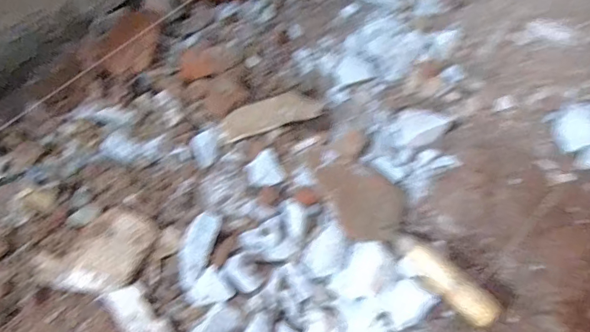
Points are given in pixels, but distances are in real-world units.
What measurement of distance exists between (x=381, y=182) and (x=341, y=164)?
0.206 ft

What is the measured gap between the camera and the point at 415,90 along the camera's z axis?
2.178 feet

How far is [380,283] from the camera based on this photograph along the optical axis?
0.524 meters

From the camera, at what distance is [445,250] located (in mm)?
525

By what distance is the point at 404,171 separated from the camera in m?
0.596

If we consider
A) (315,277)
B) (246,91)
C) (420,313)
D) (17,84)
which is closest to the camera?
(420,313)

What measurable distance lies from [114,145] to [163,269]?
20.6cm

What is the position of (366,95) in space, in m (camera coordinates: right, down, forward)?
(0.117, -0.115, 0.656)

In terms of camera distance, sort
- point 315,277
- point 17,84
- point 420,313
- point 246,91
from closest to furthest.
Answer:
point 420,313, point 315,277, point 246,91, point 17,84

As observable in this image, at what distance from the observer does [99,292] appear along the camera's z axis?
528 millimetres

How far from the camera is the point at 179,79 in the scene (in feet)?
1.991

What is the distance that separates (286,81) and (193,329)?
0.392 metres

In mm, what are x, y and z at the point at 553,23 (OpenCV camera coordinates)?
(434, -239, 675)

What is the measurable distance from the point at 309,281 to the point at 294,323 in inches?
2.36

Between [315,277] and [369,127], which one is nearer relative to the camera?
[315,277]

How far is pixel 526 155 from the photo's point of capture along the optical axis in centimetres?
60.9

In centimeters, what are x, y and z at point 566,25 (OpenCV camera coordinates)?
(45.5, -23.6, 67.2)

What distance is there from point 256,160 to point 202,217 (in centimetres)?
11.8

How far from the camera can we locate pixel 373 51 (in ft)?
2.221

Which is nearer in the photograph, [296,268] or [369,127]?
[296,268]

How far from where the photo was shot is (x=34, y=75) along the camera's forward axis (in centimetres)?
69.4

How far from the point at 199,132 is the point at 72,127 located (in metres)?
0.220

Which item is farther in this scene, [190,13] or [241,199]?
[190,13]
